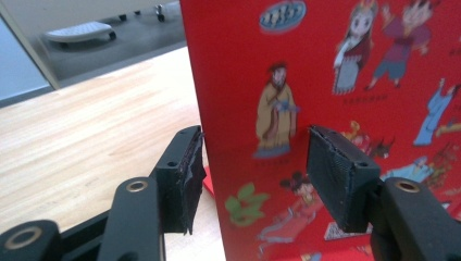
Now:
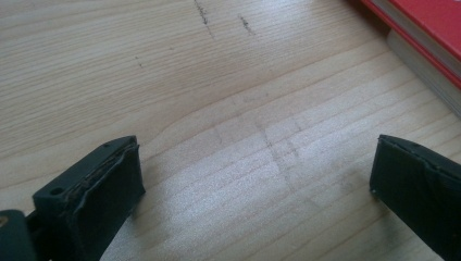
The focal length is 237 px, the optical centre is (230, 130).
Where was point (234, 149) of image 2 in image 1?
out of view
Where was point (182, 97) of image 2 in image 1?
out of view
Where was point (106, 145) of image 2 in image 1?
on the gripper
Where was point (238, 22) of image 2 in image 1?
hidden
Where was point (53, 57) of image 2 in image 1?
out of view
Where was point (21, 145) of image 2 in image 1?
out of view
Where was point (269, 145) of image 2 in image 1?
out of view
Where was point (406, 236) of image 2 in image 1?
out of view
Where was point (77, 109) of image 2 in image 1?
out of view
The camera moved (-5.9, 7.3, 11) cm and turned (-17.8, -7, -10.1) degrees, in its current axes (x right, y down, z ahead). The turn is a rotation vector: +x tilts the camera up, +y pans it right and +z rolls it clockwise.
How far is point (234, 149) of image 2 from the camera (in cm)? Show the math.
Same point in image 1: out of view, so can't triangulate
Depth: about 10.5 cm
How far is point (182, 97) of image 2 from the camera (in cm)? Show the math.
Same point in image 1: out of view, so can't triangulate
Depth: about 11.7 cm
